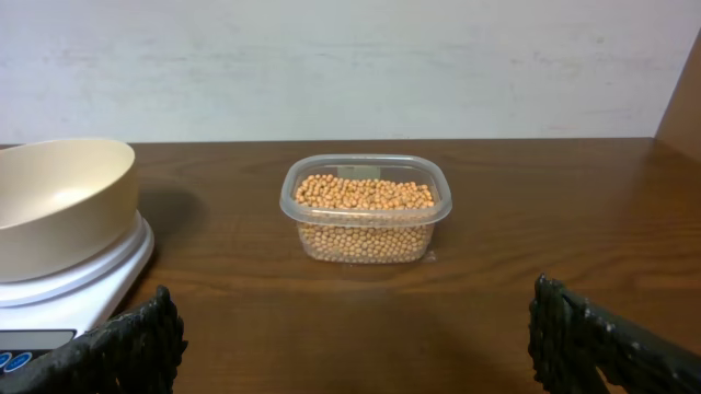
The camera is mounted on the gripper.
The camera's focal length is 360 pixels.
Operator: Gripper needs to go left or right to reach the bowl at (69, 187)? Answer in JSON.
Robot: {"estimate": "left"}
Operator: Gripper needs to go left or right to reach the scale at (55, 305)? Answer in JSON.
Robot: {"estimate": "left"}
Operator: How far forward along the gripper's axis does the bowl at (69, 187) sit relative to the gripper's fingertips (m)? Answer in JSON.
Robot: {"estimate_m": 0.263}
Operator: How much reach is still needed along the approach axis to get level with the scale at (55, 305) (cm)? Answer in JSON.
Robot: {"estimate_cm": 14.4}
